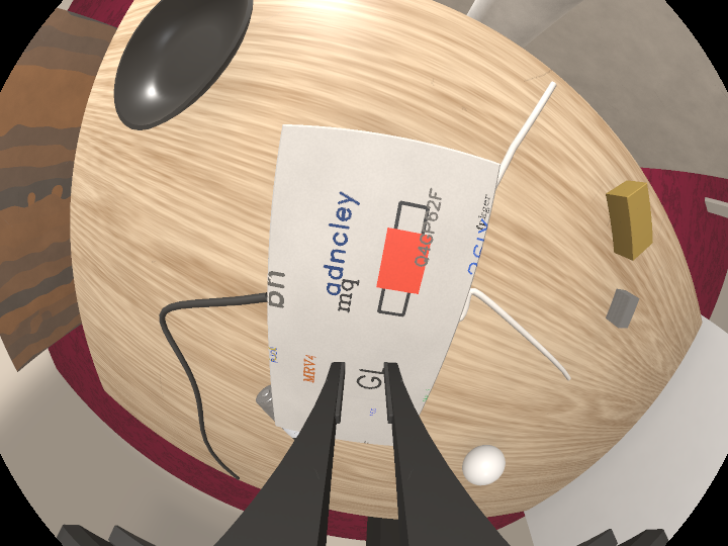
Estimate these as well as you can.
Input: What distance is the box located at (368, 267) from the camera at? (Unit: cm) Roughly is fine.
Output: 9
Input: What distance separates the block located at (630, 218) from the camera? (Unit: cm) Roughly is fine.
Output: 9
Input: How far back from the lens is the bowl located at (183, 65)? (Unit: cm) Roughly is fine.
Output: 9
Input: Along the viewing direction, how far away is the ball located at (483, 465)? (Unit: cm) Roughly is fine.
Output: 16
